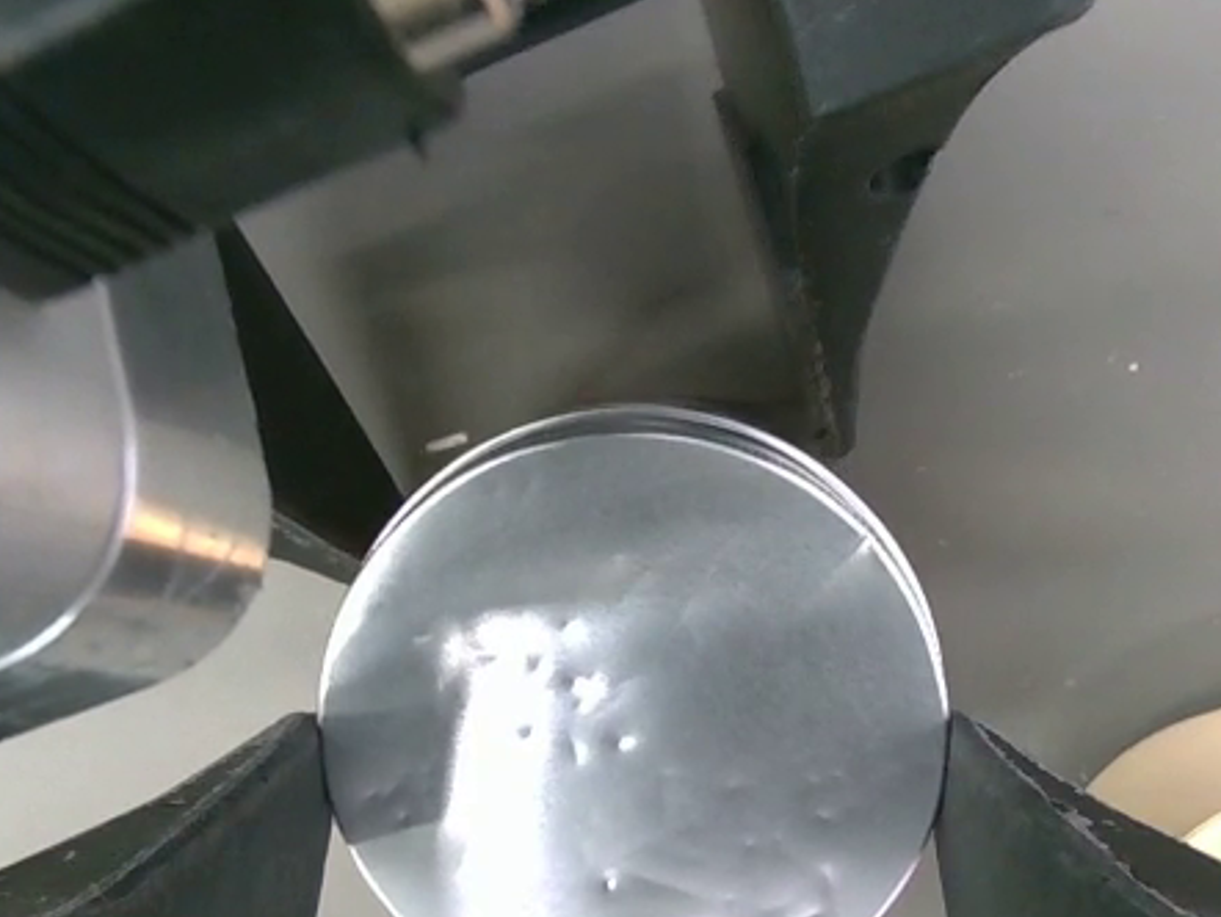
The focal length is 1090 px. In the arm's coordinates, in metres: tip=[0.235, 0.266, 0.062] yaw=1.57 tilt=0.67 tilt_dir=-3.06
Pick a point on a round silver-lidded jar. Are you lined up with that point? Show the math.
Round silver-lidded jar: at (639, 700)
Spot straight below the gripper: (638, 739)
Error right in the image ≈ 0.001 m
Error up in the image ≈ 0.009 m
Image right, in the arm's axes = (cos(yaw), sin(yaw)) = (cos(1.57), sin(1.57)) = (0.001, 1.000)
Image up, in the arm's axes = (-sin(yaw), cos(yaw)) = (-1.000, 0.001)
Move = error right × image right + error up × image up = 0.001 × (0.001, 1.000) + 0.009 × (-1.000, 0.001) = (-0.009, 0.001) m
Goal = tip + move = (0.235, 0.266) + (-0.009, 0.001) = (0.226, 0.267) m
Distance to move = √((-0.009)² + 0.001²) = 0.009 m
Lined up (within 0.02 m)? 0.009 < 0.02, so yes
